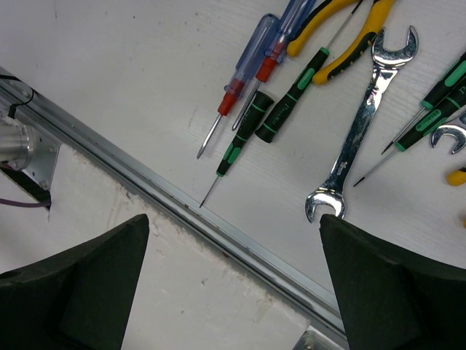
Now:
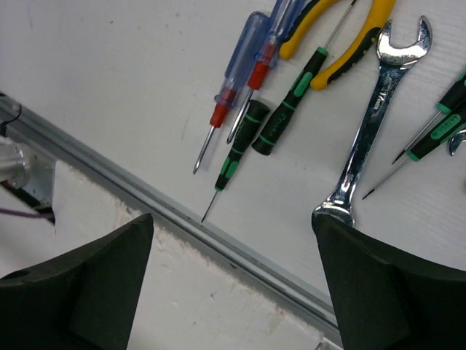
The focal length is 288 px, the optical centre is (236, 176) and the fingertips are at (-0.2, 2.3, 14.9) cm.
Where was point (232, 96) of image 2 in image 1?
[240, 86]
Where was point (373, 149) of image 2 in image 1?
[365, 139]
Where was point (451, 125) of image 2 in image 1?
[433, 118]
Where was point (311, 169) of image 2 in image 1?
[308, 157]
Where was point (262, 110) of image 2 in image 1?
[267, 100]
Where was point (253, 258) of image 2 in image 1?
[246, 248]
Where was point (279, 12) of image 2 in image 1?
[289, 14]
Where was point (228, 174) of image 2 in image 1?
[231, 160]
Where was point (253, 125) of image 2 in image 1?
[258, 114]
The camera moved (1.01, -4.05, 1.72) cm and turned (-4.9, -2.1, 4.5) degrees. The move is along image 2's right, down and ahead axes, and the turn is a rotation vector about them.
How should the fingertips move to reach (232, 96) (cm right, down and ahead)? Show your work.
In image 1: (240, 86)
Lens distortion: small
Without the rotation = (240, 86) rotated by (4.9, 2.1, -4.5) degrees = (243, 58)
Shift in y = 58 - 96 = -38 px
Pixels from centre = 58 - 176 = -118 px
Depth = (focal length × move down - pixels from centre × move ahead) / shift = (288 × (-4.05) - (-118) × 1.72) / (-38) = (-1166.4 - (-202.96)) / (-38) = -963.44 / (-38) = 25.4 cm
Right of the camera ≈ -0.4 cm
Down from the camera ≈ -7.2 cm
Offset = (right, down, depth) - fingertips = (-0.4, -7.2, 25.4) - (-0.2, 2.3, 14.9) = (-0.2, -9.5, 10.5) cm
Would closing now pinch that exact spot? no
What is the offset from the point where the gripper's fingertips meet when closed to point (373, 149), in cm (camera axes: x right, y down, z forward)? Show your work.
In image 1: (365, 139)
Lens distortion: small
Without the rotation = (365, 139) rotated by (4.9, 2.1, -4.5) degrees = (376, 102)
Shift in y = 102 - 149 = -47 px
Pixels from centre = 102 - 176 = -74 px
Depth = (focal length × move down - pixels from centre × move ahead) / shift = (288 × (-4.05) - (-74) × 1.72) / (-47) = (-1166.4 - (-127.28)) / (-47) = -1039.12 / (-47) = 22.1 cm
Right of the camera ≈ 10.7 cm
Down from the camera ≈ -2.2 cm
Offset = (right, down, depth) - fingertips = (10.7, -2.2, 22.1) - (-0.2, 2.3, 14.9) = (10.9, -4.5, 7.2) cm
Would closing now pinch that exact spot? no
